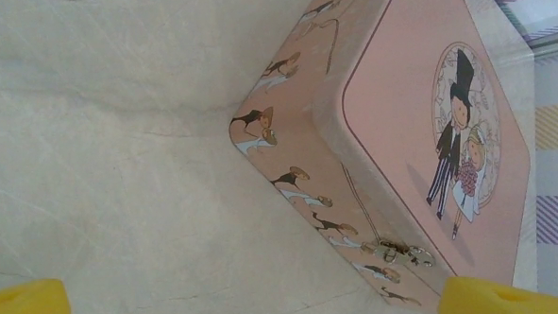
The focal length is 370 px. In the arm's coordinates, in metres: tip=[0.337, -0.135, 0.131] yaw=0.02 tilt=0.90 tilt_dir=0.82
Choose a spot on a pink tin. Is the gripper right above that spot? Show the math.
Pink tin: pixel (376, 122)
Spot straight below the gripper: (98, 256)
Offset right in the image: about 0.100 m
Offset up in the image: about 0.064 m
Image right, in the arm's axes = (cos(yaw), sin(yaw)) = (cos(0.02), sin(0.02)) = (1.000, 0.020)
Image up, in the arm's axes = (-sin(yaw), cos(yaw)) = (-0.020, 1.000)
Move = offset right * image right + offset up * image up = 0.100 * (1.000, 0.020) + 0.064 * (-0.020, 1.000) = (0.099, 0.066) m
Goal = tip + move = (0.337, -0.135) + (0.099, 0.066) = (0.436, -0.069) m
Length of the move = sqrt(0.099^2 + 0.066^2) = 0.119 m
Lined up (within 0.02 m)? 0.119 >= 0.02, so no
